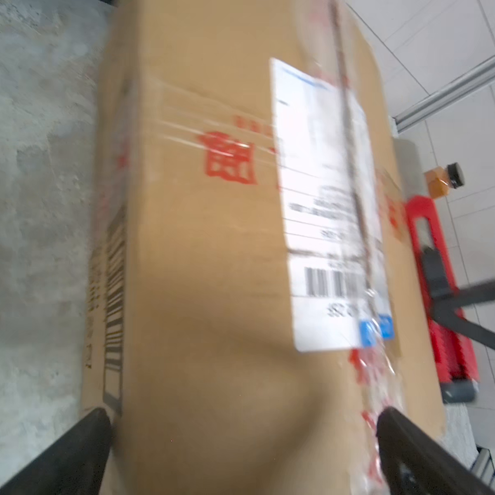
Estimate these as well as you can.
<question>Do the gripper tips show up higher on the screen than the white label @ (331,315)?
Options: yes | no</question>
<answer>no</answer>
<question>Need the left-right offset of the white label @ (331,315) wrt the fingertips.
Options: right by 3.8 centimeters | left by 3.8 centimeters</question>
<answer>right by 3.8 centimeters</answer>
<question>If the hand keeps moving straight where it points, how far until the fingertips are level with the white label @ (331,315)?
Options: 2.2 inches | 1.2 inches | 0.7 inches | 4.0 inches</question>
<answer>1.2 inches</answer>
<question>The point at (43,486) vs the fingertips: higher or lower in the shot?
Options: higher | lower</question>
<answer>lower</answer>
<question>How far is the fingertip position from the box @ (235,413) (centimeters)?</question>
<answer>0.8 centimeters.</answer>
